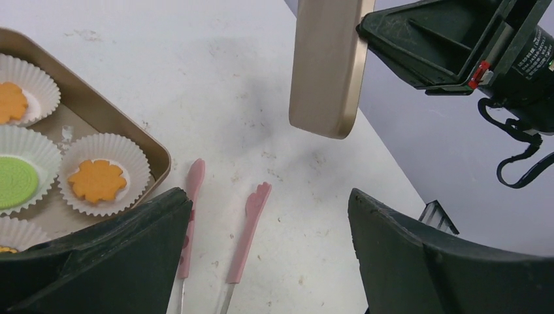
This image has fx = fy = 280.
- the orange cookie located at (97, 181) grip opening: 4.1cm.
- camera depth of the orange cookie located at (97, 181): 25.8cm.
